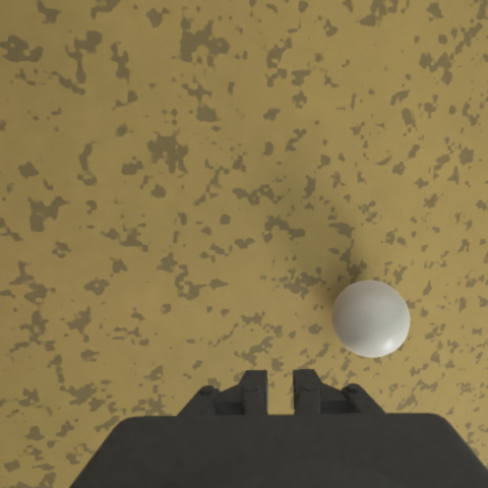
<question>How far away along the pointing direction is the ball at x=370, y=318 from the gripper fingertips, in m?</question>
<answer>Approx. 0.045 m.</answer>
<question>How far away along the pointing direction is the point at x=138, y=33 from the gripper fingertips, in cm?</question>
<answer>Roughly 2.4 cm.</answer>
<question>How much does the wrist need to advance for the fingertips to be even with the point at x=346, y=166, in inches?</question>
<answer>2.6 in forward.</answer>
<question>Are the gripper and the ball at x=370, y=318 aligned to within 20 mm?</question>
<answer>Nope.</answer>
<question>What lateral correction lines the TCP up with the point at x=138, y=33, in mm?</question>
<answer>Approximately 62 mm left.</answer>
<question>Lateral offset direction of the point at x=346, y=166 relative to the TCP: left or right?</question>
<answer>Right, no doubt.</answer>
